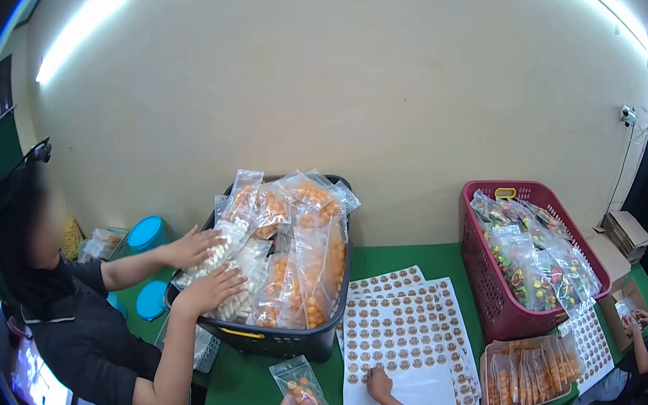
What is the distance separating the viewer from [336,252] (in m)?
0.58

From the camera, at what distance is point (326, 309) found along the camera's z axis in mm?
471

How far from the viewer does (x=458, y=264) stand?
0.88 m

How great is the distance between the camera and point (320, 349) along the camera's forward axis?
0.56 m

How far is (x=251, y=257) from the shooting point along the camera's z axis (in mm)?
600

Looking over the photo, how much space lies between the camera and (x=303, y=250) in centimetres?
55.8

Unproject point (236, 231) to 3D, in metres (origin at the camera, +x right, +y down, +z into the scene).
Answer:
(-0.244, 0.079, 0.657)

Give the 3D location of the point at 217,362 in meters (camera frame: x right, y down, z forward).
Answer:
(-0.358, 0.506, 0.625)

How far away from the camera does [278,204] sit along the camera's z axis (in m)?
0.71

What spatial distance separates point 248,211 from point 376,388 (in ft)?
2.00

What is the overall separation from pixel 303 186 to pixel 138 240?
2.764 ft

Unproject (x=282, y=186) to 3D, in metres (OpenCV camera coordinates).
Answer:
(-0.118, -0.047, 0.709)

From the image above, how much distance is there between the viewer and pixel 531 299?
0.39 metres

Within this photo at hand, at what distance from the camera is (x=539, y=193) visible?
0.71m

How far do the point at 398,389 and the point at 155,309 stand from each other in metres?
0.93

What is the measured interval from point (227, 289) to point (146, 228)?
0.80 meters

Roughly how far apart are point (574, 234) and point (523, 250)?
333 mm

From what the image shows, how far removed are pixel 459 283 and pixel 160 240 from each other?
128.4 cm
